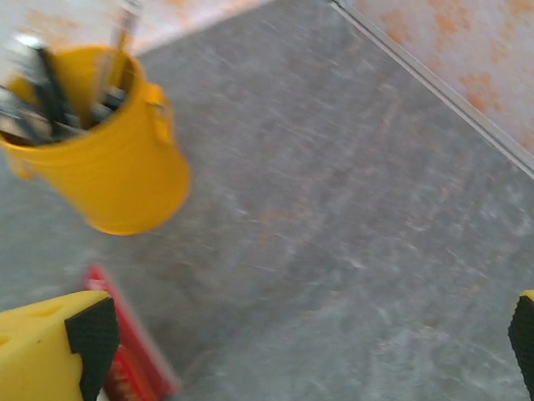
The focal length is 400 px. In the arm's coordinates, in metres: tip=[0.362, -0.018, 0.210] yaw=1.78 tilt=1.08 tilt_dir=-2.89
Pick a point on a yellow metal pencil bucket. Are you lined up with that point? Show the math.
Yellow metal pencil bucket: at (123, 172)
Going straight down, the gripper lands at: (337, 394)
Offset right in the picture ≈ -0.135 m
Offset up in the picture ≈ 0.123 m
Picture right, in the arm's axes = (cos(yaw), sin(yaw)) = (cos(1.78), sin(1.78)) = (-0.208, 0.978)
Picture up, in the arm's axes = (-sin(yaw), cos(yaw)) = (-0.978, -0.208)
Move = offset right * picture right + offset up * picture up = -0.135 * (-0.208, 0.978) + 0.123 * (-0.978, -0.208) = (-0.092, -0.158) m
New position = tip + move = (0.362, -0.018) + (-0.092, -0.158) = (0.270, -0.176) m
Length of the move = sqrt((-0.092)^2 + (-0.158)^2) = 0.183 m
Lined up (within 0.02 m)? 0.183 >= 0.02, so no
